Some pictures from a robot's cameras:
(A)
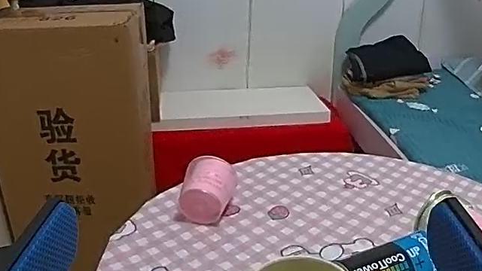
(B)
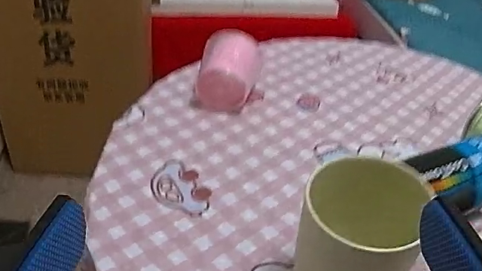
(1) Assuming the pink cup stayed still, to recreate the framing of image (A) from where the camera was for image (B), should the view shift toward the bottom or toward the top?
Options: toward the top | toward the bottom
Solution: toward the top
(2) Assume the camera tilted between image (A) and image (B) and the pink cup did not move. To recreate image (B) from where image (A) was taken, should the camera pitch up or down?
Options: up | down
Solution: down
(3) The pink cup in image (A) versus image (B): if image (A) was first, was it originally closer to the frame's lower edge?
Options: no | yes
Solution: yes
